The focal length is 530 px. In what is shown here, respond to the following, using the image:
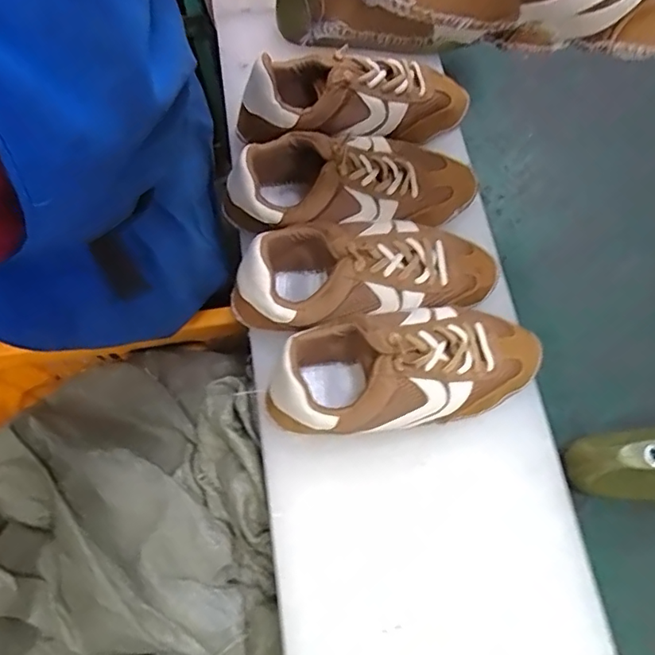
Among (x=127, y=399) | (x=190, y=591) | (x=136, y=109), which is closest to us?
(x=136, y=109)

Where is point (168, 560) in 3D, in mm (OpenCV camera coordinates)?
(-147, 216, 493)

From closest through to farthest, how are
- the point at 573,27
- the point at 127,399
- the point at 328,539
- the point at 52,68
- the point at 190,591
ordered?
the point at 52,68 → the point at 573,27 → the point at 328,539 → the point at 190,591 → the point at 127,399

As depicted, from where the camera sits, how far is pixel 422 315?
1.393 ft

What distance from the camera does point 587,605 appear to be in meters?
0.410

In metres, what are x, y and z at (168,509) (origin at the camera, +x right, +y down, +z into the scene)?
(-0.150, 0.172, 0.500)

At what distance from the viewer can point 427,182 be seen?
50.5 centimetres

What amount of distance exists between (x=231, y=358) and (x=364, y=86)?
12.46 inches

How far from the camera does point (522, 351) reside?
447 millimetres

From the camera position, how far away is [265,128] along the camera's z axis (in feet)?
1.645

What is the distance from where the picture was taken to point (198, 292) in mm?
503

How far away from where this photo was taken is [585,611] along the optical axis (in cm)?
40.9

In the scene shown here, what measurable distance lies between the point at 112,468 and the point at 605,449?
437 millimetres

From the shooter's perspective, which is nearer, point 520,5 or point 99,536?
point 520,5

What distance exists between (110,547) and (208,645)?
0.127 metres

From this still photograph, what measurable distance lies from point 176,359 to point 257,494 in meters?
0.208

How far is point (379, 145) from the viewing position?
50.4cm

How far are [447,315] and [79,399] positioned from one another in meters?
0.402

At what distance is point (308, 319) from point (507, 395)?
0.595 feet

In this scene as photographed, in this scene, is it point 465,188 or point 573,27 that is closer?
point 573,27

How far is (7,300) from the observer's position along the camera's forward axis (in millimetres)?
390

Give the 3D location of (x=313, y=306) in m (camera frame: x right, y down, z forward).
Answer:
(-0.011, -0.017, 0.424)

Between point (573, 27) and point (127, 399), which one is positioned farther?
point (127, 399)
